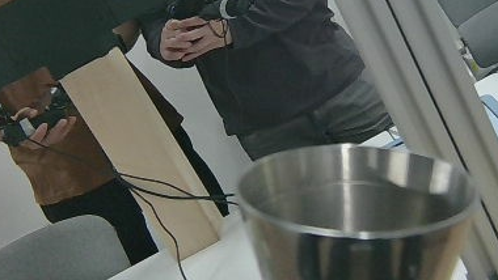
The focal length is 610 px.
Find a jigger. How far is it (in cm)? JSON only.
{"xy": [337, 254], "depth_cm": 15.0}
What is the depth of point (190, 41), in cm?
123.7
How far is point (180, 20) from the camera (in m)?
1.258
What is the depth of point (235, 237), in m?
1.099
